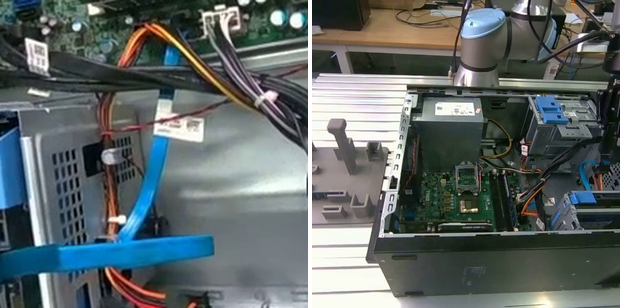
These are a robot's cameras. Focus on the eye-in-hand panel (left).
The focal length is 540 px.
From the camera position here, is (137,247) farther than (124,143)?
No

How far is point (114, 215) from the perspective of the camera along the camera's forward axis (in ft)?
0.907

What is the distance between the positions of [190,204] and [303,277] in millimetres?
75

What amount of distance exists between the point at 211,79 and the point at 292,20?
6.4 centimetres

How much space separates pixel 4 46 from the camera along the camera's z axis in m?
0.283

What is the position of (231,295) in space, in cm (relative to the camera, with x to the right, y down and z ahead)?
(4.5, 8.5, 34.0)

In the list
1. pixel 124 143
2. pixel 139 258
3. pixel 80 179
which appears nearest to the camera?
pixel 139 258

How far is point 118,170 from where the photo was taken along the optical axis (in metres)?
0.286

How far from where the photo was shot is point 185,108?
0.284 metres

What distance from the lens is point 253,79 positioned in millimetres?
254

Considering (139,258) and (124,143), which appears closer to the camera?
(139,258)

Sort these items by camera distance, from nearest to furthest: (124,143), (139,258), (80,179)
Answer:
(139,258), (80,179), (124,143)

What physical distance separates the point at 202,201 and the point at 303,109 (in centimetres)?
11.1

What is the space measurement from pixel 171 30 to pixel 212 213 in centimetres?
11.9

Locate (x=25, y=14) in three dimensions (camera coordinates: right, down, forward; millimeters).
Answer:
(-82, -89, 334)

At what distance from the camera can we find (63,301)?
22.2 cm

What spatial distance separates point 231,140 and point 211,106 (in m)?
0.064

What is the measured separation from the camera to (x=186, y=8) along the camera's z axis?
30.7cm

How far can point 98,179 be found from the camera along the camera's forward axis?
10.62 inches

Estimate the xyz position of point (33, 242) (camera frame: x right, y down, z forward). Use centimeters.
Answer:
(-4.8, 3.5, 21.2)

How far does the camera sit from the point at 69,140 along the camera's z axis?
9.54 inches

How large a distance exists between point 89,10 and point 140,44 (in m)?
0.044
